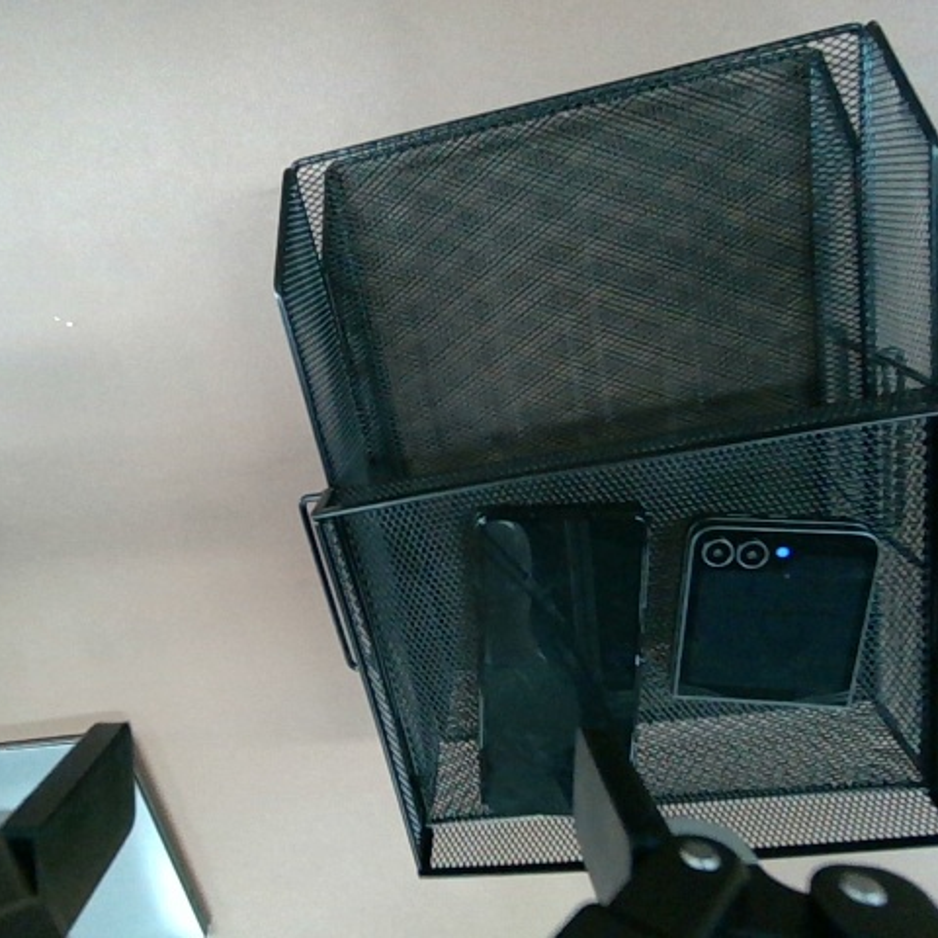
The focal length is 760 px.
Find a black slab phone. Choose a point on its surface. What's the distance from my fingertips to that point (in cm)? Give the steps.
Where the fingertips would meet: at (361, 747), depth ≈ 16.4 cm
Black slab phone: at (778, 591), depth ≈ 30.1 cm
Forward = object depth − fingertip depth = 30.1 − 16.4 = 13.7 cm
Right of the fingertips ≈ 15.8 cm
Down from the fingertips ≈ -1.2 cm
Distance = √(forward² + right² + down²) = √(13.7² + 15.8² + (-1.2)²) = 20.9 cm
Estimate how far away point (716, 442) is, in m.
0.272
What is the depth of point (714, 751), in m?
0.390
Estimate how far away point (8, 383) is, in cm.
47.1
